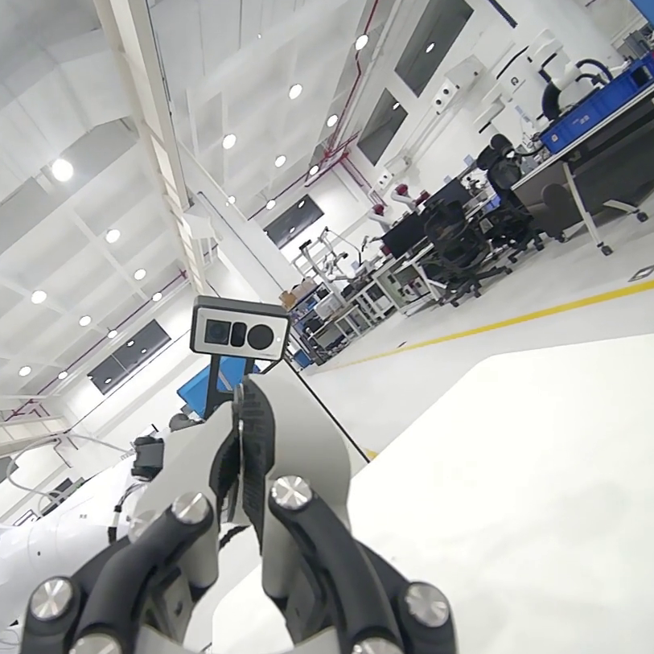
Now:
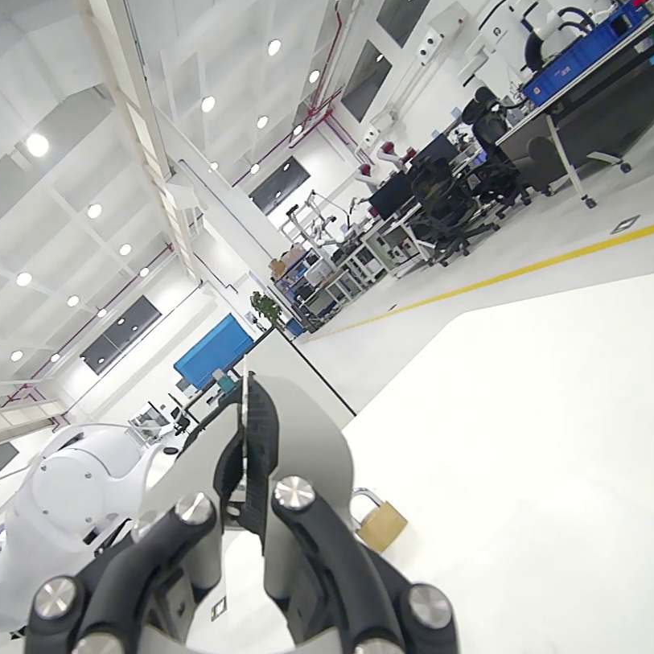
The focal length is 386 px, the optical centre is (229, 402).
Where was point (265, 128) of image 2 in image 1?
[283, 167]
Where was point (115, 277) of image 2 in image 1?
[128, 300]
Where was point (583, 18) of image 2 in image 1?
[601, 71]
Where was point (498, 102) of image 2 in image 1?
[513, 149]
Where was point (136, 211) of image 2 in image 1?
[153, 238]
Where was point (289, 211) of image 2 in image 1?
[301, 246]
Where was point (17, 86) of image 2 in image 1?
[46, 113]
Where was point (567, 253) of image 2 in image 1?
[582, 299]
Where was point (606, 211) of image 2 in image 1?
[623, 258]
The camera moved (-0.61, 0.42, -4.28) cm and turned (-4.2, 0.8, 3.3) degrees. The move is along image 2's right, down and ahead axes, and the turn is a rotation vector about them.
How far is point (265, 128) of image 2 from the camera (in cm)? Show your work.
In image 1: (283, 167)
Lens distortion: small
Corrected for the turn = (283, 167) rotated by (4.2, -0.8, -3.3) degrees = (265, 124)
Parallax in y = 124 - 128 = -4 px, too small to triangulate
Depth by eye ≈ 576.6 cm
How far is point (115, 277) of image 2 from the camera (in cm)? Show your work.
In image 1: (128, 300)
Lens distortion: small
Corrected for the turn = (128, 300) rotated by (4.2, -0.8, -3.3) degrees = (113, 275)
Parallax in x = 113 - 115 = -2 px, too small to triangulate
Depth by eye ≈ 608.2 cm
